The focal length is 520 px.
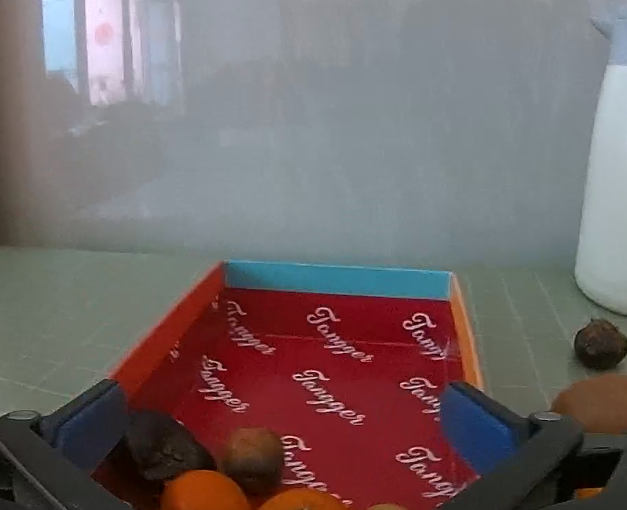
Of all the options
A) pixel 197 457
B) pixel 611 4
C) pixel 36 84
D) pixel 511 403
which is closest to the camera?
pixel 197 457

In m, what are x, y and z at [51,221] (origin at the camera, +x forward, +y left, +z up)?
(0.628, 0.349, 0.046)

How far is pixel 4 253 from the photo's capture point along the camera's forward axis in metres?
0.578

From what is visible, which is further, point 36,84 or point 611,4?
point 36,84

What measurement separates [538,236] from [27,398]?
49.0 cm

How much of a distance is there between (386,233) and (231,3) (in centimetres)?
29.8

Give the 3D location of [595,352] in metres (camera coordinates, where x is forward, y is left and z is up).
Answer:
(0.318, -0.198, -0.067)

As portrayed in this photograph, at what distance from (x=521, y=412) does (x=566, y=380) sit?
55mm

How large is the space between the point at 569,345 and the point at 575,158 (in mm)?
218

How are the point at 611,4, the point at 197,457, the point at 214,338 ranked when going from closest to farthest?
the point at 197,457 → the point at 214,338 → the point at 611,4

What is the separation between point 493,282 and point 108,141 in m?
0.460

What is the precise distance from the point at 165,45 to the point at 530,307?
18.25 inches

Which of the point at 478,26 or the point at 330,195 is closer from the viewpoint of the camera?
the point at 478,26

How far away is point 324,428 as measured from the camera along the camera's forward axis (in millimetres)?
280

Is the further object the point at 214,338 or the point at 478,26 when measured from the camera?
the point at 478,26

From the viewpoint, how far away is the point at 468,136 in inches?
19.52

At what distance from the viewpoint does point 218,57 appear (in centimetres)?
52.2

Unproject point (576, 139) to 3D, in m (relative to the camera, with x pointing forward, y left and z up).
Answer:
(0.471, -0.270, 0.118)

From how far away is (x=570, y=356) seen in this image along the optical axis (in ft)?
1.122

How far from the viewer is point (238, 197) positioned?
56.6 centimetres

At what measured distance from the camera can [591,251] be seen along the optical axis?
16.37 inches

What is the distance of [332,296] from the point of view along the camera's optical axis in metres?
0.368

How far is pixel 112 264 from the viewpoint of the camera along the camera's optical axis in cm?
53.8
